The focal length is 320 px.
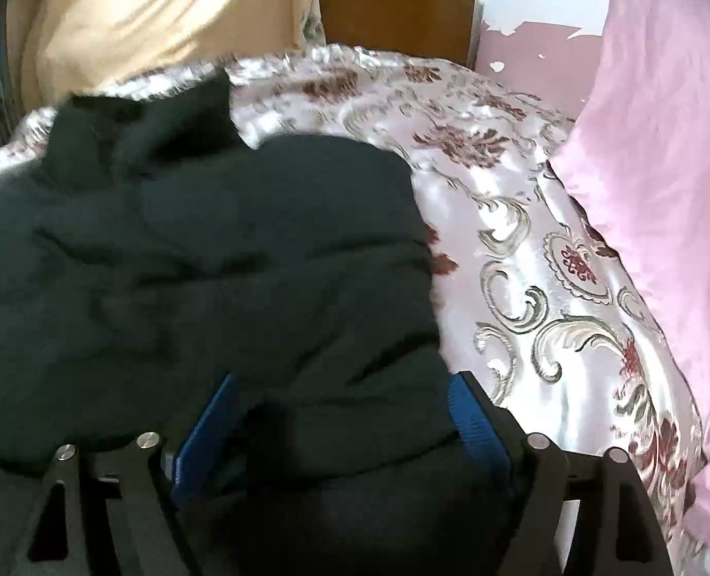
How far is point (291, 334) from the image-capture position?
14.9 cm

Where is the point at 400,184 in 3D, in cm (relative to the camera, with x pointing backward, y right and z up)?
(-24.7, 3.8, 8.4)

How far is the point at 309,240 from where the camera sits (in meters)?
0.189

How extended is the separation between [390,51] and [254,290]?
143.0cm

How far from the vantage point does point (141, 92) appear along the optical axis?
455mm

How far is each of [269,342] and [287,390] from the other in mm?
26

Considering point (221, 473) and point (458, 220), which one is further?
point (458, 220)

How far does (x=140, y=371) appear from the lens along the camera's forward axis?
12.4 centimetres

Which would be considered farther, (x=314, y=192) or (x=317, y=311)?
(x=314, y=192)

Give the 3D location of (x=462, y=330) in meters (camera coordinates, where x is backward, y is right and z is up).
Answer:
(-0.201, 0.072, -0.028)

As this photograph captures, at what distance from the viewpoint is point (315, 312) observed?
0.158 m

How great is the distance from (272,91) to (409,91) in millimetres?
300

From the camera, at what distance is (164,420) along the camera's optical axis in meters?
0.111

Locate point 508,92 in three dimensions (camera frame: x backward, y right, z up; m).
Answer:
(-0.770, 0.486, 0.611)

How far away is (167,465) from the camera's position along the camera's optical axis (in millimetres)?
60

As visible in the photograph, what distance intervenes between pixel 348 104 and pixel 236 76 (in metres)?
0.441

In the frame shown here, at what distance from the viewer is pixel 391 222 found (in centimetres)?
20.7

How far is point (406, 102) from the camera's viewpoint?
530 mm

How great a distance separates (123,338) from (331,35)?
1475 millimetres

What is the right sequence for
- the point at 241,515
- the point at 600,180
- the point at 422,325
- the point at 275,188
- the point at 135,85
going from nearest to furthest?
the point at 241,515, the point at 422,325, the point at 275,188, the point at 600,180, the point at 135,85

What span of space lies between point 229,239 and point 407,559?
192mm

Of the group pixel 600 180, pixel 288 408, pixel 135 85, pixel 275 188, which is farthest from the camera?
pixel 135 85
